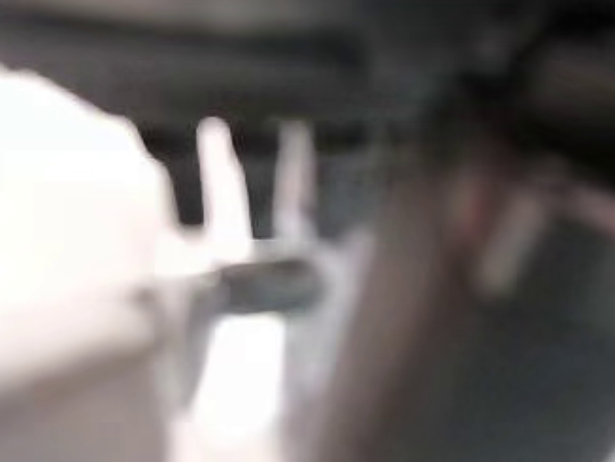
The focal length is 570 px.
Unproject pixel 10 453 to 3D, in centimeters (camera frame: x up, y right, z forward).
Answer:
(-2.9, -3.9, 7.3)

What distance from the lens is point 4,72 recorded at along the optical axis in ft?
0.227

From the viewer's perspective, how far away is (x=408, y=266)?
2.41 inches

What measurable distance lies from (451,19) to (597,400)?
0.040 meters

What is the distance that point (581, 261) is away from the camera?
1.99 inches

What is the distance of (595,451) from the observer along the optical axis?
61mm

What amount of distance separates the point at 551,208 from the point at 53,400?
0.226 ft

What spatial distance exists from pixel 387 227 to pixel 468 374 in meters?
0.018

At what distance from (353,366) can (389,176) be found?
24 mm

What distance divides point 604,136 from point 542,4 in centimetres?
1.3

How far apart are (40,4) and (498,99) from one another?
0.151 feet

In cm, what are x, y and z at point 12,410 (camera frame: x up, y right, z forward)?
(-2.4, -3.9, 7.4)

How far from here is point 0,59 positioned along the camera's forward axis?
0.067 m

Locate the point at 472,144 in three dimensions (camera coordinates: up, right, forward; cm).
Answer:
(0.8, 1.5, 5.5)

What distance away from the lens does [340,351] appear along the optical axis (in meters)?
0.075

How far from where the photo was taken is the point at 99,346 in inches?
3.60

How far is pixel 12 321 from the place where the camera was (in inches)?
3.39

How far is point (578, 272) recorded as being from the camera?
0.051 meters
